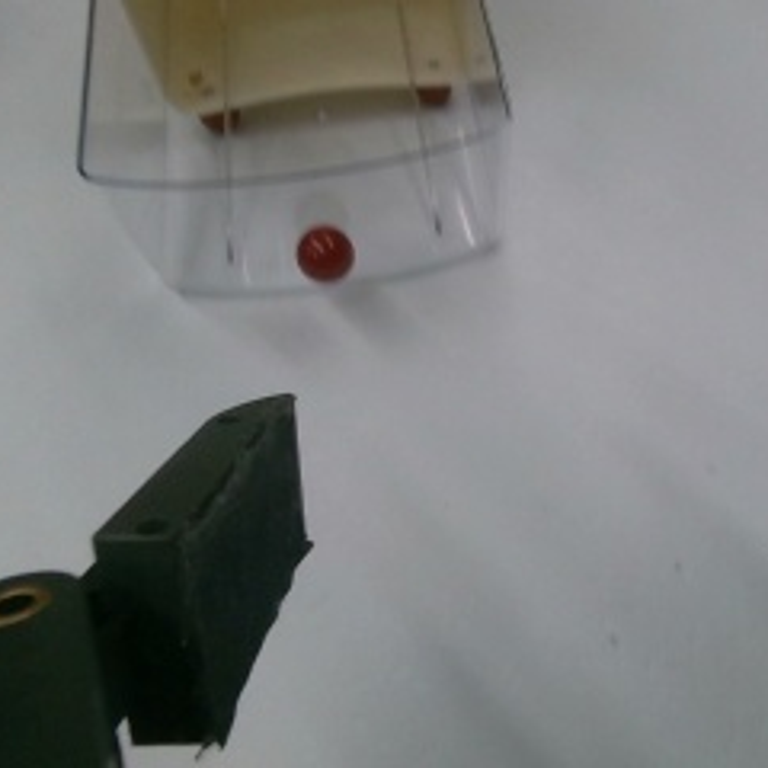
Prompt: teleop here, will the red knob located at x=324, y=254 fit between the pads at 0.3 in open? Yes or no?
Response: no

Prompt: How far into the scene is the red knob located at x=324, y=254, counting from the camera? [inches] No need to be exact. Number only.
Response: 9

